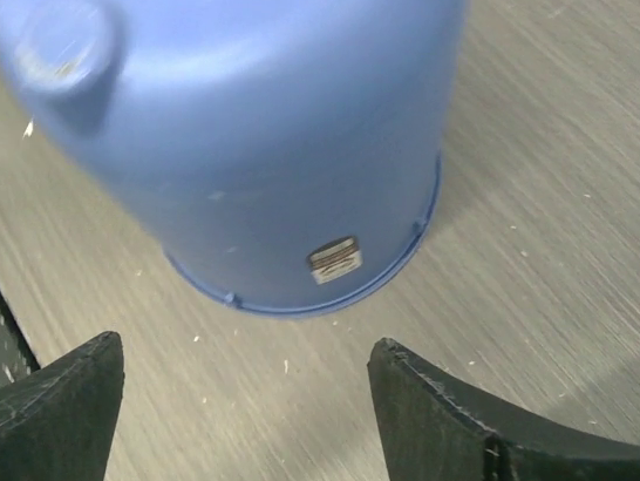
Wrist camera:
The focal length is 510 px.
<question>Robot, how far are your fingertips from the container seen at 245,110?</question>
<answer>Approximately 0.075 meters.</answer>
